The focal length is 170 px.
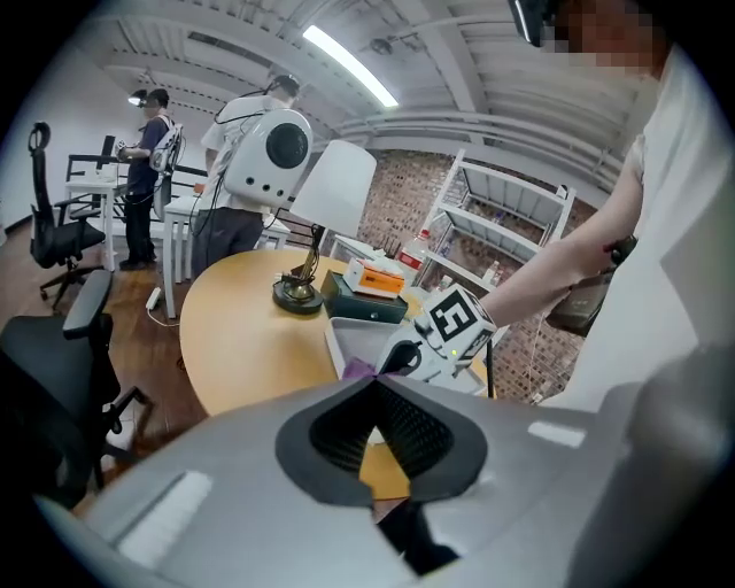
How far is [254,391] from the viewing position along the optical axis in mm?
192

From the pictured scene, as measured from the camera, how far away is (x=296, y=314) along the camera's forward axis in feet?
1.286

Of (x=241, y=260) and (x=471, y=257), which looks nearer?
(x=241, y=260)

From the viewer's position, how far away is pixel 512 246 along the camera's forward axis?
3.969ft

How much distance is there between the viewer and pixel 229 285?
14.05 inches

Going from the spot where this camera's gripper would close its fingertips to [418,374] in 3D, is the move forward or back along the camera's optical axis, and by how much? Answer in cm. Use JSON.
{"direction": "forward", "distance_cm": 12.6}

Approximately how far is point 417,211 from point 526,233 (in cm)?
130.9

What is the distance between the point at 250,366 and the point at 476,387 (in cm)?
52.5

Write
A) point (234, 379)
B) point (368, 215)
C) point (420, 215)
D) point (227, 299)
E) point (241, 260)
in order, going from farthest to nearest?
point (368, 215)
point (420, 215)
point (241, 260)
point (227, 299)
point (234, 379)

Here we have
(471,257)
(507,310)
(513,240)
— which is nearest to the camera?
(507,310)

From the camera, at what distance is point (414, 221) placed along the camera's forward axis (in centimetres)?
214.4

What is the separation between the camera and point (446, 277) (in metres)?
0.768

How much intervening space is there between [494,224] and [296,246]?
2.892 m

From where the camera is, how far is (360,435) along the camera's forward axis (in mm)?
88

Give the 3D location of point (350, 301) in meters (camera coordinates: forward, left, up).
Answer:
(0.436, 0.050, -0.021)

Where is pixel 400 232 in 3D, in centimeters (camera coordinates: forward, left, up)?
(226.8, -40.4, 82.6)

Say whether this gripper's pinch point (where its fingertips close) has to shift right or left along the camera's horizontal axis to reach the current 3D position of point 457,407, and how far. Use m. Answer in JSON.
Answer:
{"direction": "right", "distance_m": 0.031}

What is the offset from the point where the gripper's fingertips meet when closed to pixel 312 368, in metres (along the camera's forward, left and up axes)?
(0.169, 0.108, -0.077)

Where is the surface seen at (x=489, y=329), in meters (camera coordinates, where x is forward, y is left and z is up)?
(0.190, -0.149, -0.045)

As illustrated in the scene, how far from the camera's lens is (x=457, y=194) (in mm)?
1771

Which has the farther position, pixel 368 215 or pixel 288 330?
pixel 368 215

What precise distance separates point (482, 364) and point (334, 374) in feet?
1.939

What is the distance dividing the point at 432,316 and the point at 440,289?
0.601m

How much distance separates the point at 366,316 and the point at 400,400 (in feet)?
1.314

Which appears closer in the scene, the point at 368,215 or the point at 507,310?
the point at 507,310

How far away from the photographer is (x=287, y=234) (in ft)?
3.708

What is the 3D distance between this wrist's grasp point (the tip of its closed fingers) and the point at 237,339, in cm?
27.5
